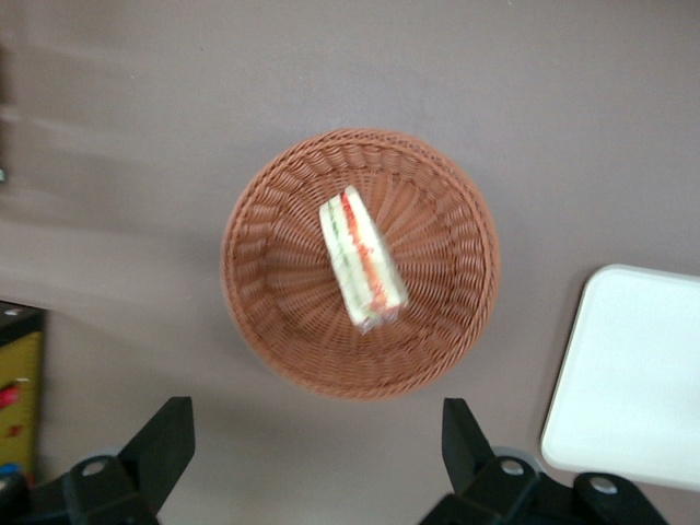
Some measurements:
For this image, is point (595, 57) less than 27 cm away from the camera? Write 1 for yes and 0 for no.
0
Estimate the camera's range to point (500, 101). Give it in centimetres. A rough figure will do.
It's roughly 46 cm from the lens.
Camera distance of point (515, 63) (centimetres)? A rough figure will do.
Depth: 46 cm.
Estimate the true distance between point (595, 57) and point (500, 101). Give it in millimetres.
approx 109 mm
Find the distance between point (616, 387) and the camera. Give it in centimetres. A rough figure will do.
Depth: 53 cm.
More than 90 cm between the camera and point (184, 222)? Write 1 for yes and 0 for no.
0
